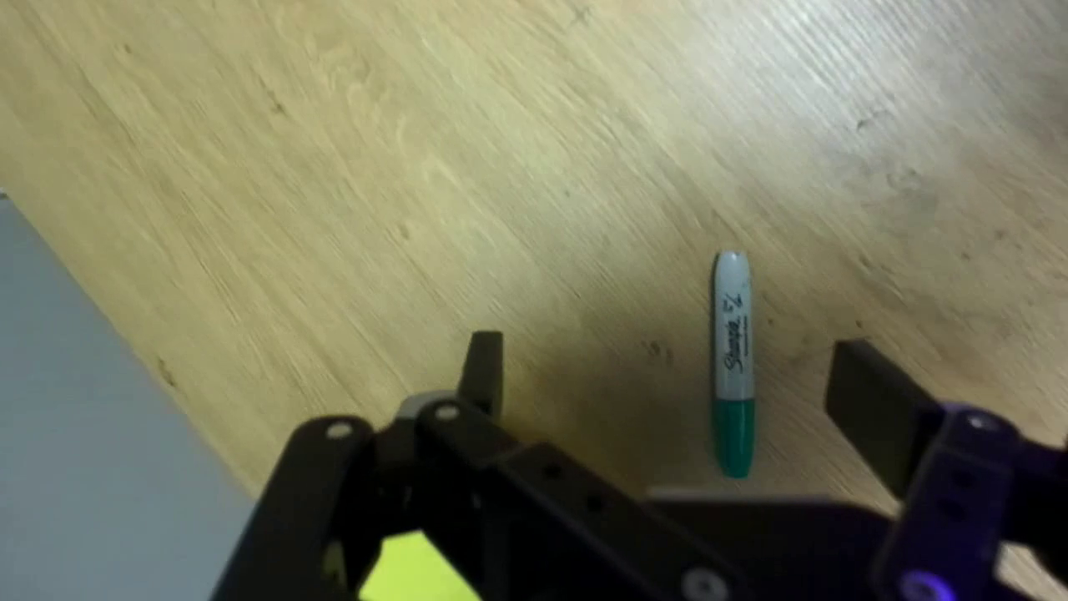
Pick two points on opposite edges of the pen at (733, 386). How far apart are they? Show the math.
Real size ~ 13.5 cm
Edges: (733, 251), (733, 477)
Size in the image = 477 - 251 = 226 px
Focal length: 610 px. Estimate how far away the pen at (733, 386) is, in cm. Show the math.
Depth = focal length * real size / size in the image = 610 * 13.5 / 226 = 36.4 cm
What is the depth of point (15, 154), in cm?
49.5
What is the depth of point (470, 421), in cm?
11.3
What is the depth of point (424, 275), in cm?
40.5
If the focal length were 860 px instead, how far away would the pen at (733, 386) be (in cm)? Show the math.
Depth = focal length * real size / size in the image = 860 * 13.5 / 226 = 51.4 cm
